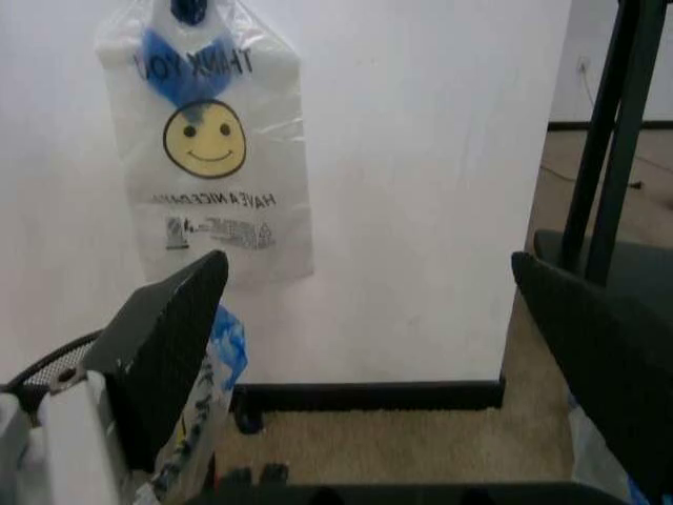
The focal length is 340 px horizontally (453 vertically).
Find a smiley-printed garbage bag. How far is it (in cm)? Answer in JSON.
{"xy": [202, 81], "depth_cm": 48.9}
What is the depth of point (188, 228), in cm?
56.3
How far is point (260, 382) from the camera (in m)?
0.671
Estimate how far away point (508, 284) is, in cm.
60.1
